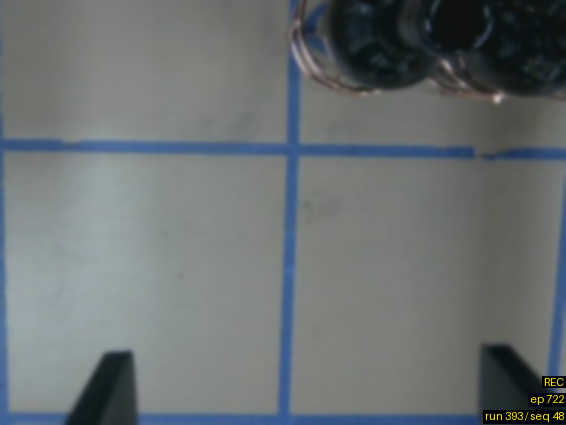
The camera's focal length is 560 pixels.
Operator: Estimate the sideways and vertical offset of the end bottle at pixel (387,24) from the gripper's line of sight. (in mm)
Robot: Right by 48 mm / up by 109 mm.
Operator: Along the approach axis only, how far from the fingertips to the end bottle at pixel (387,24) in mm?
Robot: 121 mm.
